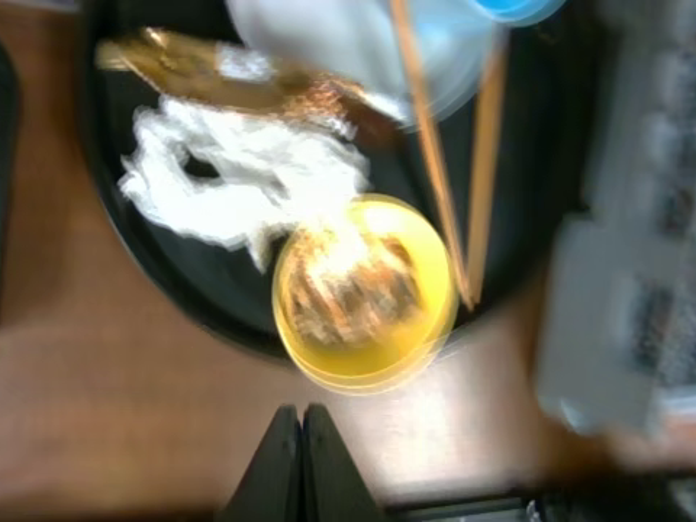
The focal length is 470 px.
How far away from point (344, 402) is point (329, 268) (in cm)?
11.0

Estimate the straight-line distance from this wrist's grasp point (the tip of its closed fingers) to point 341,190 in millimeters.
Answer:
202

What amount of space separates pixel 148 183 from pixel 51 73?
3.11 inches

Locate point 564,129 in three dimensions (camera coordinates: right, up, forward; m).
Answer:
(0.165, 0.101, 0.375)

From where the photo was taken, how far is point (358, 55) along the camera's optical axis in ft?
1.00

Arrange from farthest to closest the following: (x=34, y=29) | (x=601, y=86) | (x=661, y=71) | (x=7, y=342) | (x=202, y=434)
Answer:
1. (x=601, y=86)
2. (x=661, y=71)
3. (x=202, y=434)
4. (x=7, y=342)
5. (x=34, y=29)

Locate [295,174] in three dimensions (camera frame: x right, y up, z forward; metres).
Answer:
(-0.031, 0.050, 0.270)

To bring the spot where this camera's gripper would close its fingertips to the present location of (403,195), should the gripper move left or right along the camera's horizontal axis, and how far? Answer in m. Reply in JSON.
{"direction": "right", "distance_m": 0.048}

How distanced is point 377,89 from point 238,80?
10.1 cm

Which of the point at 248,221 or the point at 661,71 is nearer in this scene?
the point at 248,221

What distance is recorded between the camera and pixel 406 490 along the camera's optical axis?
39.3cm

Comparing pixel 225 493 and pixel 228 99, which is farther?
pixel 225 493

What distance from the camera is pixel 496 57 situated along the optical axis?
0.34 m

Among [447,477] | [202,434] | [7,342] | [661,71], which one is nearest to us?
[7,342]

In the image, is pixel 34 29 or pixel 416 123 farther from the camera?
pixel 416 123

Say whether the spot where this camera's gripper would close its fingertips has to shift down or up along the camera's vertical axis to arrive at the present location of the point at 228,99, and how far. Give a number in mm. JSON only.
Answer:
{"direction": "up", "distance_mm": 122}

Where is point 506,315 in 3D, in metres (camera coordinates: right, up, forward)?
(0.128, -0.044, 0.395)

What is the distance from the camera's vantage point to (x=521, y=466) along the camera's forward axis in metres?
0.43

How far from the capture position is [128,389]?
296 millimetres

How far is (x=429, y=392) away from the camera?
1.254 ft

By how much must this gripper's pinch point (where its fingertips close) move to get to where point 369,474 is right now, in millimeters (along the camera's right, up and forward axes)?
(25, -137, 283)

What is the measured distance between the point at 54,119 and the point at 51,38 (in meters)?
0.04

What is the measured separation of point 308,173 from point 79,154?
0.13 meters

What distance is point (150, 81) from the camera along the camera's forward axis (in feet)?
0.81

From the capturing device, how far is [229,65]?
24.9 cm

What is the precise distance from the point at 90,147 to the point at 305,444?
24.3 centimetres

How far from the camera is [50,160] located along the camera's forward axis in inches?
10.00
